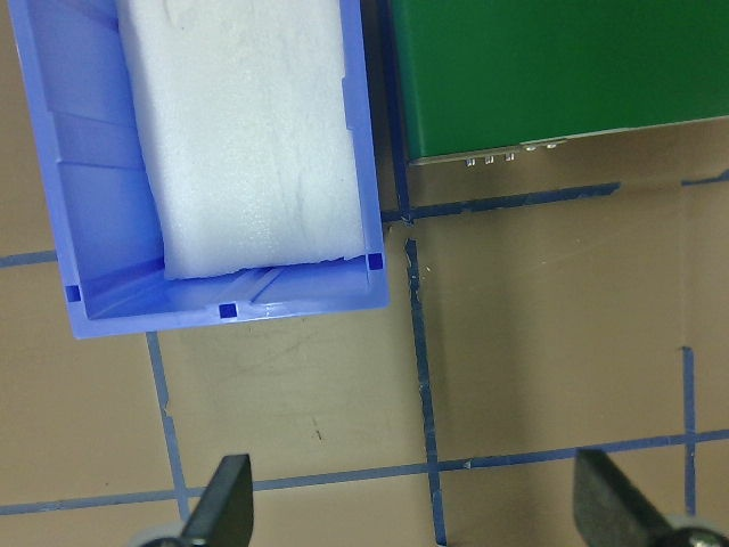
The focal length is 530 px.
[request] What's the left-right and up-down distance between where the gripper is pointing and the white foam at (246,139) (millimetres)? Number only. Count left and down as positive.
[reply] +106, -132
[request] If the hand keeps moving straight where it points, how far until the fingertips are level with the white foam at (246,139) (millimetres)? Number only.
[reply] 254
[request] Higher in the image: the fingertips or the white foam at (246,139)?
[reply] the white foam at (246,139)
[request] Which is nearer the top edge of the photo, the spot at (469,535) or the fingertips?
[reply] the fingertips
